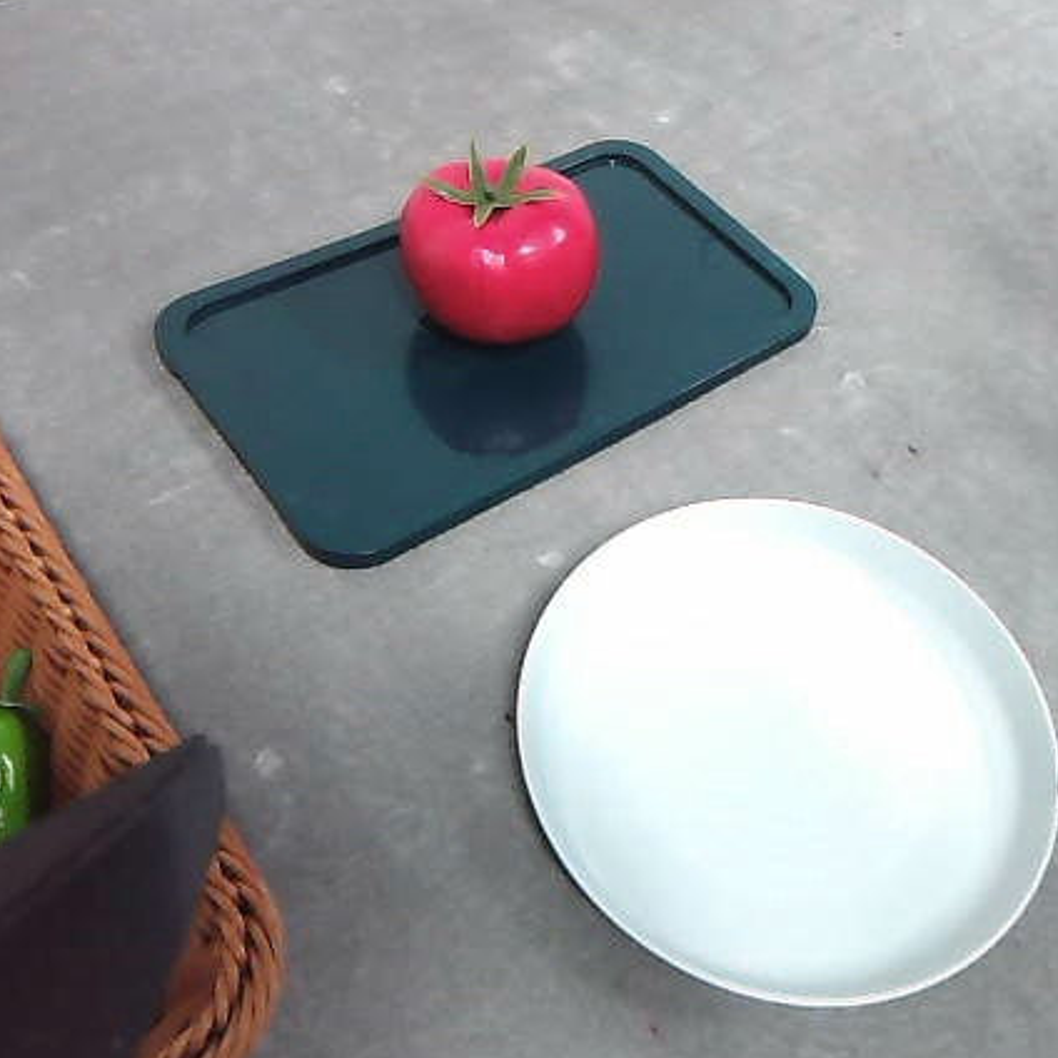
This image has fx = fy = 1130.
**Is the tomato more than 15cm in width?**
No.

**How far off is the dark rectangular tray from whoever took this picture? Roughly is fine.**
47cm.

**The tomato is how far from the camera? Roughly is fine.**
47cm.

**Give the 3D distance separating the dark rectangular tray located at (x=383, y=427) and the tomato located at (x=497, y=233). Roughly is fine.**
9cm.

